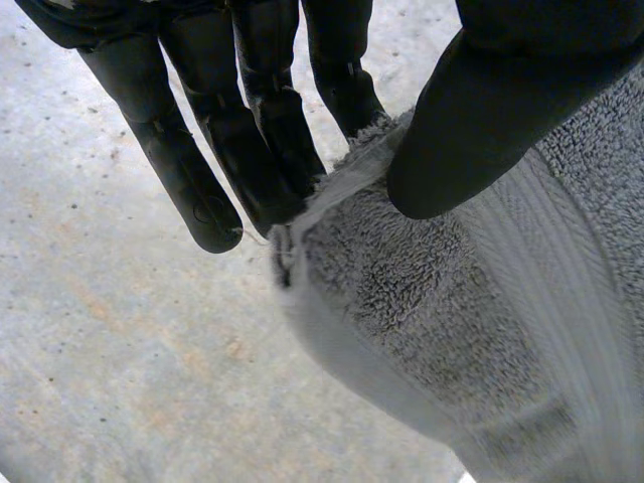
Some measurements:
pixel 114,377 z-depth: 57.3 cm
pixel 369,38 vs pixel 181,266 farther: pixel 369,38
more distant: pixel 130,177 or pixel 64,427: pixel 130,177
